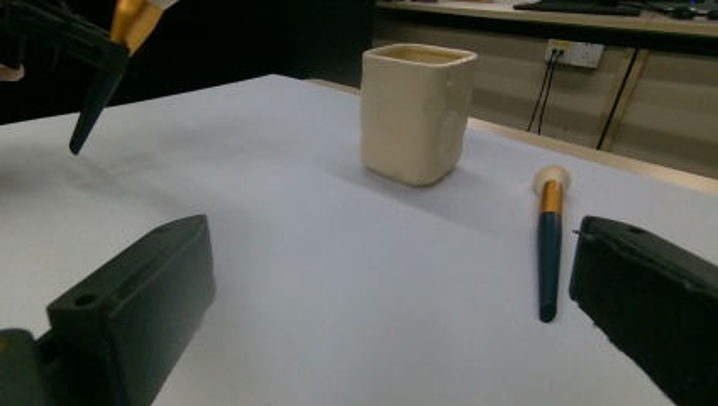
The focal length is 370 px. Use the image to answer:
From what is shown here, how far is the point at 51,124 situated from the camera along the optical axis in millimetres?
452

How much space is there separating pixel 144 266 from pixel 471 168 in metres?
0.347

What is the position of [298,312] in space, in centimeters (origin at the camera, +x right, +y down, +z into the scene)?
(-3.4, 6.3, 21.1)

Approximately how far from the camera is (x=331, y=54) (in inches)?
52.26

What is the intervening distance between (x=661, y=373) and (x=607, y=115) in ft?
4.995

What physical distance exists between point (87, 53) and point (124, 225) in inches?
5.10

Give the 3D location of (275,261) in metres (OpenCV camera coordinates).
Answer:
(-0.056, 0.040, 0.247)

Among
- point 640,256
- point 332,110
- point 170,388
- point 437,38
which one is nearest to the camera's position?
point 640,256

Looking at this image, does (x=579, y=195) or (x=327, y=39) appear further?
(x=327, y=39)

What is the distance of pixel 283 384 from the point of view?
17.4 centimetres

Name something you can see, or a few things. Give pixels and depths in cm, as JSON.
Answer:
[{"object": "small brush", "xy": [549, 246], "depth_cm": 24.8}]

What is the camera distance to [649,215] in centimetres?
30.2

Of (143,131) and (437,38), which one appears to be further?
(437,38)

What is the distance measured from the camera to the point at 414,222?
290 mm

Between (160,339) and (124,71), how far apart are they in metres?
0.301

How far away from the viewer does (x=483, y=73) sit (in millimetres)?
1494

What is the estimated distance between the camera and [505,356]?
188 millimetres

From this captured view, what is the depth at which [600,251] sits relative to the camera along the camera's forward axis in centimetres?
7.9
